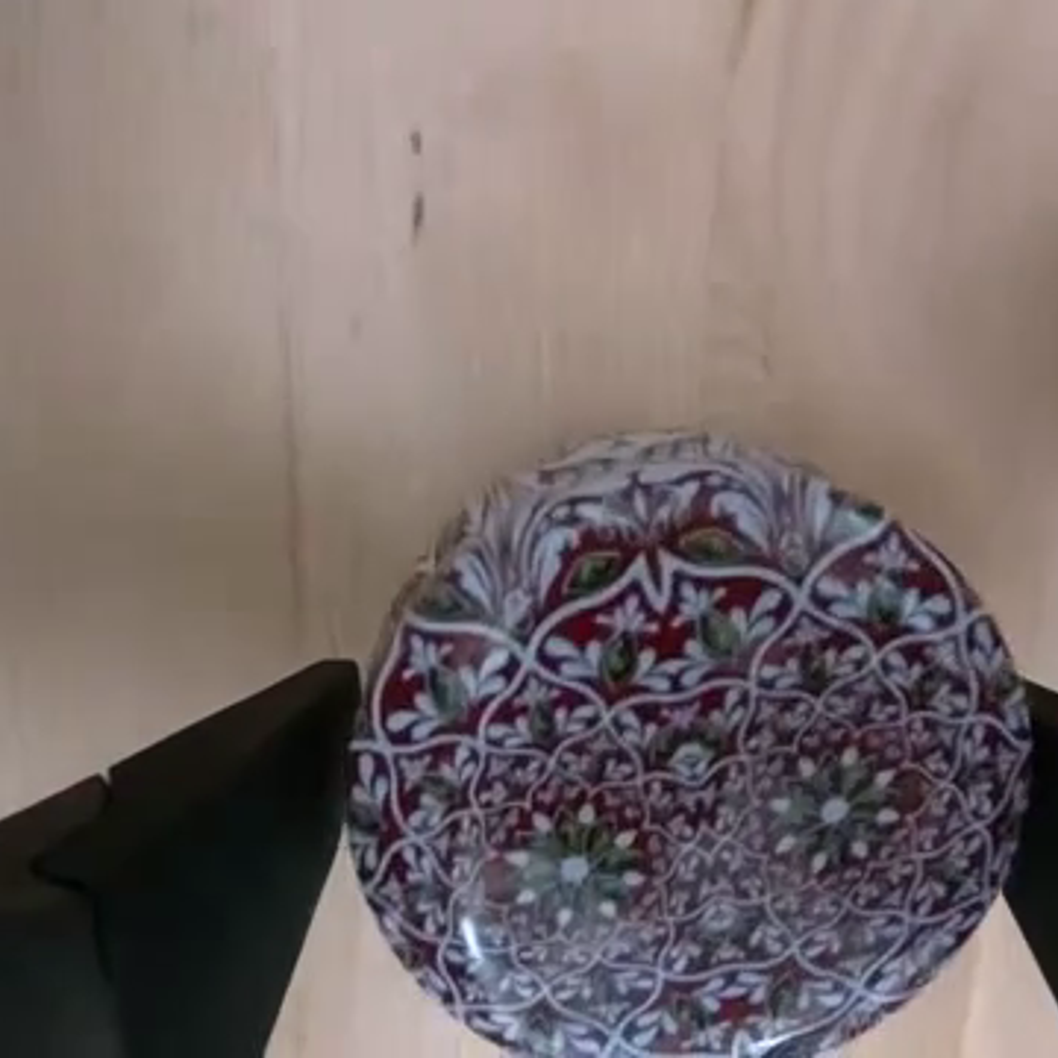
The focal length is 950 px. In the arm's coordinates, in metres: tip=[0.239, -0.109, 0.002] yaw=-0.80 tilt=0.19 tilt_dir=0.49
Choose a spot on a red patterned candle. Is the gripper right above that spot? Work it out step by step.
Red patterned candle: pixel (692, 745)
Going straight down, the gripper lands at: (652, 704)
Error right in the picture ≈ 0.000 m
Error up in the picture ≈ 0.004 m
Picture right, in the arm's axes = (cos(yaw), sin(yaw)) = (cos(-0.80), sin(-0.80)) = (0.697, -0.717)
Picture up, in the arm's axes = (-sin(yaw), cos(yaw)) = (0.717, 0.697)
Move = error right × picture right + error up × picture up = 0.000 × (0.697, -0.717) + 0.004 × (0.717, 0.697) = (0.003, 0.003) m
Target = tip + move = (0.239, -0.109) + (0.003, 0.003) = (0.242, -0.106) m
Length of the move = √(0.003² + 0.003²) = 0.004 m
Lined up (within 0.02 m)? 0.004 < 0.02, so yes
